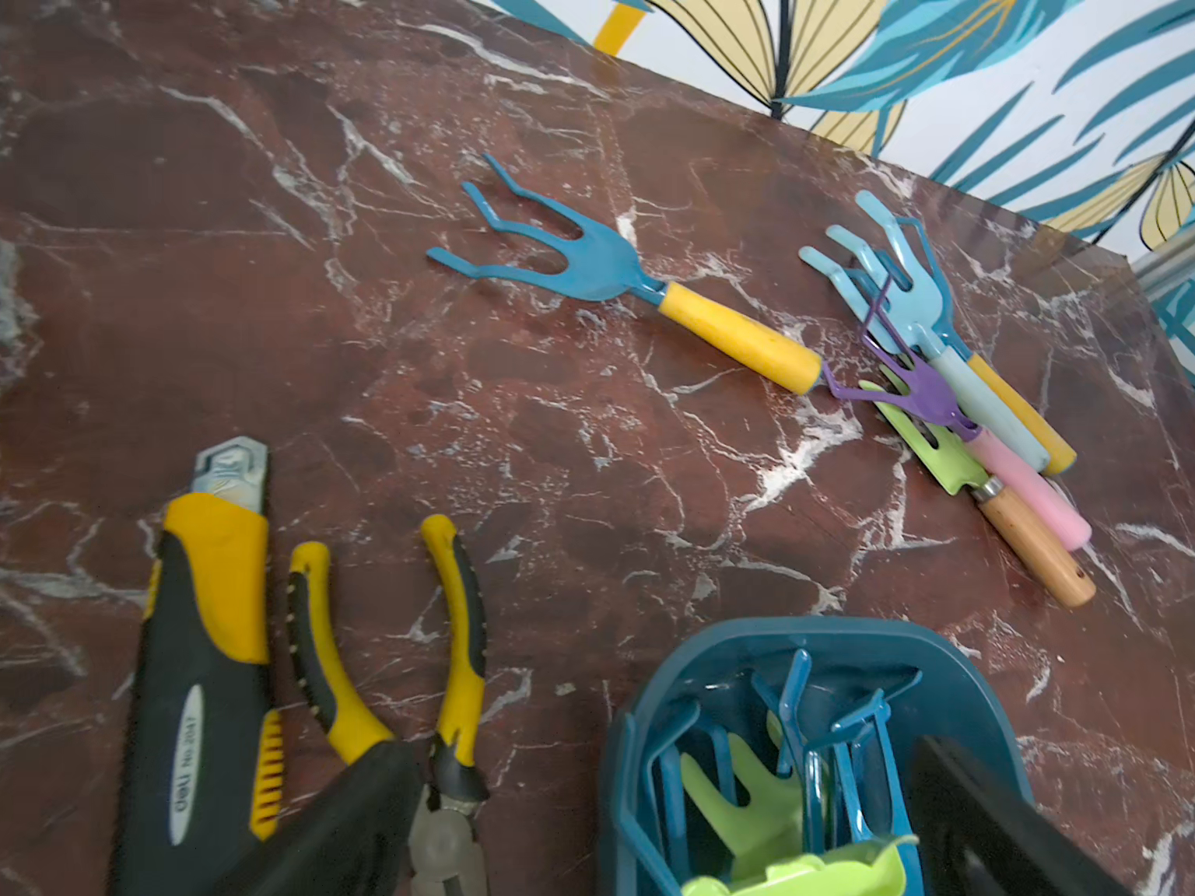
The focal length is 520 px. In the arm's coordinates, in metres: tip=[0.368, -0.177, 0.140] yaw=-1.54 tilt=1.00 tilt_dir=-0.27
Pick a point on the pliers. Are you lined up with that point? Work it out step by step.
Pliers: at (446, 857)
Where the gripper would land if lowered straight down: (524, 754)
Error right in the picture ≈ -0.023 m
Error up in the picture ≈ -0.027 m
Picture right, in the arm's axes = (cos(yaw), sin(yaw)) = (cos(-1.54), sin(-1.54)) = (0.031, -1.000)
Picture up, in the arm's axes = (-sin(yaw), cos(yaw)) = (1.000, 0.031)
Move = error right × picture right + error up × picture up = -0.023 × (0.031, -1.000) + (-0.027) × (1.000, 0.031) = (-0.028, 0.022) m
New position = tip + move = (0.368, -0.177) + (-0.028, 0.022) = (0.340, -0.155) m
Length of the move = √((-0.028)² + 0.022²) = 0.036 m
Lined up (within 0.02 m)? 0.036 ≥ 0.02, so no
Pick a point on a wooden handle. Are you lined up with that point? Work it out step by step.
Wooden handle: at (1038, 549)
Where the gripper would land if lowered straight down: (524, 754)
Error right in the picture ≈ 0.304 m
Error up in the picture ≈ 0.106 m
Picture right, in the arm's axes = (cos(yaw), sin(yaw)) = (cos(-1.54), sin(-1.54)) = (0.031, -1.000)
Picture up, in the arm's axes = (-sin(yaw), cos(yaw)) = (1.000, 0.031)
Move = error right × picture right + error up × picture up = 0.304 × (0.031, -1.000) + 0.106 × (1.000, 0.031) = (0.115, -0.301) m
New position = tip + move = (0.368, -0.177) + (0.115, -0.301) = (0.483, -0.478) m
Length of the move = √(0.115² + (-0.301)²) = 0.322 m
Lined up (within 0.02 m)? 0.322 ≥ 0.02, so no
